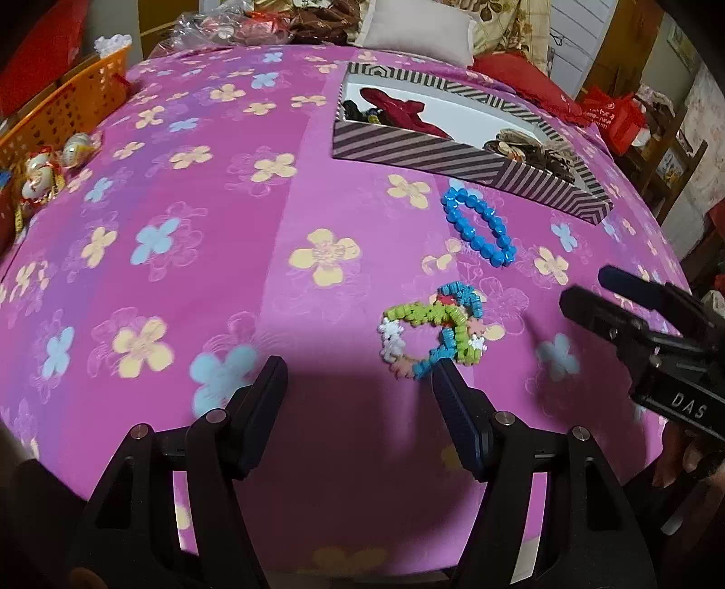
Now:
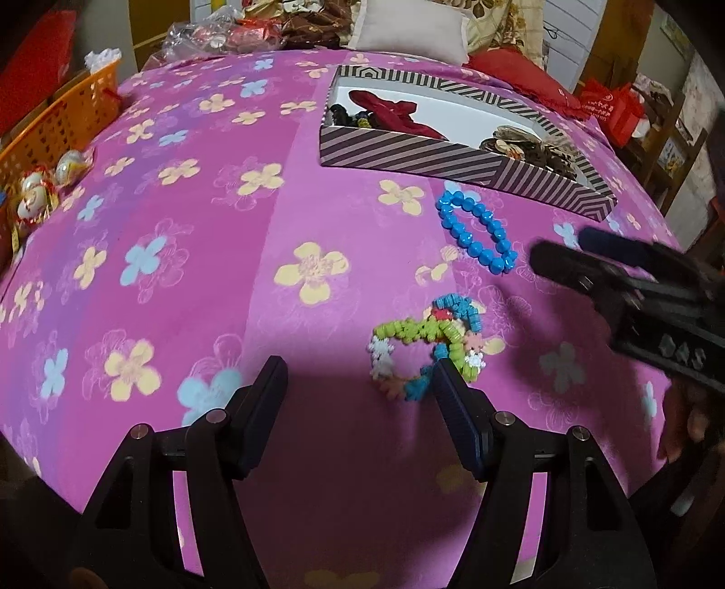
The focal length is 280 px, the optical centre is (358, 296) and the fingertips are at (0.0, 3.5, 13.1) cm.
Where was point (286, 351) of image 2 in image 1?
[299, 332]
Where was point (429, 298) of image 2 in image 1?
[435, 286]
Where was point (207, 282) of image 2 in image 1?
[222, 263]
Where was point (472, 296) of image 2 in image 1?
[474, 286]
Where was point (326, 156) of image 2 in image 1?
[338, 149]
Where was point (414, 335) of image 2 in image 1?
[422, 318]
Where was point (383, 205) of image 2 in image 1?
[391, 198]
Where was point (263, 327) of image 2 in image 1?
[277, 307]
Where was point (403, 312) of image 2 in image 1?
[411, 297]
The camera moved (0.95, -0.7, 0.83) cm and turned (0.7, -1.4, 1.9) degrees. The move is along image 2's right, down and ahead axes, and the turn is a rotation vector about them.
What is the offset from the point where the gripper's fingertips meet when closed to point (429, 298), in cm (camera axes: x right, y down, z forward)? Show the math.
Same point in image 1: (435, 286)
Lens distortion: small
Corrected for the turn = (435, 286) rotated by (-0.7, 1.4, -1.9) degrees = (442, 287)
Shift in x = 442 - 429 = 13 px
Pixels from centre = 442 - 358 = 84 px
Depth = (focal length × move right - pixels from centre × move ahead) / shift = (280 × 0.95 - 84 × 0.83) / 13 = (266 - 69.72) / 13 = 196.28 / 13 = 15.1 cm
Right of the camera = (x - centre x) × depth / focal length = (429 - 358) × 15.1 / 280 = 3.8 cm
Down from the camera = (y - centre y) × depth / focal length = (298 - 296) × 15.1 / 280 = 0.1 cm
From the fingertips = (right, down, depth) - fingertips = (3.8, 0.1, 15.1) - (0.0, 3.5, 13.1) = (3.8, -3.4, 2.0) cm
If I closed now, would that point be between the fingertips? no
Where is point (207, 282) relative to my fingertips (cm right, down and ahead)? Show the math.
Same point in image 1: (222, 263)
Lens distortion: too large to triangulate
Depth by eye ≈ 14.5 cm
Right of the camera ≈ -8.7 cm
Down from the camera ≈ -0.8 cm
From the fingertips = (right, down, depth) - fingertips = (-8.7, -0.8, 14.5) - (0.0, 3.5, 13.1) = (-8.7, -4.3, 1.4) cm
If I closed now, would that point be between the fingertips? no
